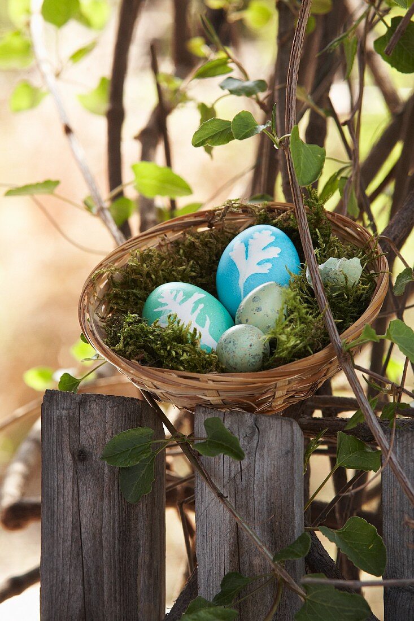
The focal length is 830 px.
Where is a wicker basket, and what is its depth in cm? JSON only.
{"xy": [226, 384], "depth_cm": 41.5}
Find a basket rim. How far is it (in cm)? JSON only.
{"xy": [224, 377], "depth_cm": 41.2}
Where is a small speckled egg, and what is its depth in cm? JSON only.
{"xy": [242, 349], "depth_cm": 45.1}
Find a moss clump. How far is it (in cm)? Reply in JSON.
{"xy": [161, 345], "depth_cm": 47.0}
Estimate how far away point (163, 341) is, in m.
0.471
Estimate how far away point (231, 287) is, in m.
0.535
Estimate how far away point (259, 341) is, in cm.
45.4
